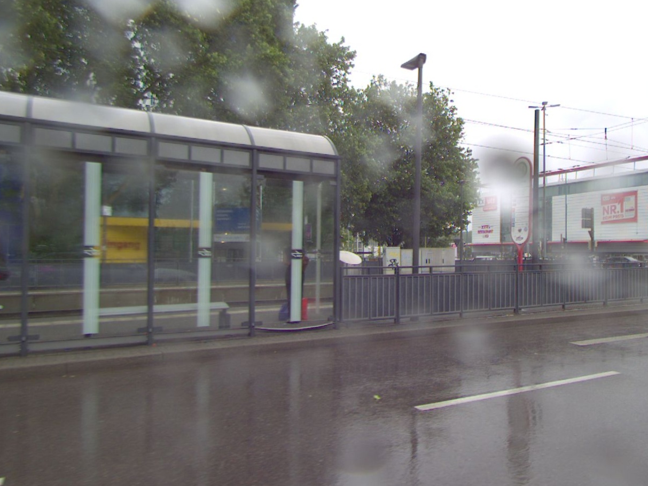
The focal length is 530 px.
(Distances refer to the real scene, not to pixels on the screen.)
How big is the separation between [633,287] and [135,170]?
11.1 metres

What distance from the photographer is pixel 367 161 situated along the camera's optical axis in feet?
122

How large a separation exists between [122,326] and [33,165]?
2.77 metres

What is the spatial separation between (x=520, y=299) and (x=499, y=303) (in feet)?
1.71

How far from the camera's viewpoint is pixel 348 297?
28.3 feet

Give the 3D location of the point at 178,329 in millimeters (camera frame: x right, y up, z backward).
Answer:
(-1948, -1128, -7475)

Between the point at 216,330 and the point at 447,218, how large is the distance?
39.6 metres

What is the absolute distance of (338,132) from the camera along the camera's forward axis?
4394 cm

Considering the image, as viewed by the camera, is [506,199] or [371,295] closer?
[371,295]

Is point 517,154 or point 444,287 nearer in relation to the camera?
point 444,287

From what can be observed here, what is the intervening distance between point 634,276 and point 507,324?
5.11m

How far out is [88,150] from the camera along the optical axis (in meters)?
7.03

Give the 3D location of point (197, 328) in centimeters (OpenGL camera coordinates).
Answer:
(-173, -115, -762)

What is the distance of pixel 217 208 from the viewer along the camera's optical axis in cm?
3444

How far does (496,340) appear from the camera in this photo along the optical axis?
9.93m

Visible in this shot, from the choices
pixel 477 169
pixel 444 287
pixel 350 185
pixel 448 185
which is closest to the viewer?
pixel 444 287

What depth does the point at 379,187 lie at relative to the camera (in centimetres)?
4267

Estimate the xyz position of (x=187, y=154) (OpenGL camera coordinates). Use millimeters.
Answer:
(-1860, 1181, -7586)

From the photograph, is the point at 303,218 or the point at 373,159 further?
the point at 373,159

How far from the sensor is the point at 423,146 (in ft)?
147

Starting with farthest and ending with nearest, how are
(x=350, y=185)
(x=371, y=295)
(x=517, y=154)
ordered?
(x=350, y=185), (x=517, y=154), (x=371, y=295)

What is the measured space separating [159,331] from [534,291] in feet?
23.4

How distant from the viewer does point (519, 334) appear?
10091 mm
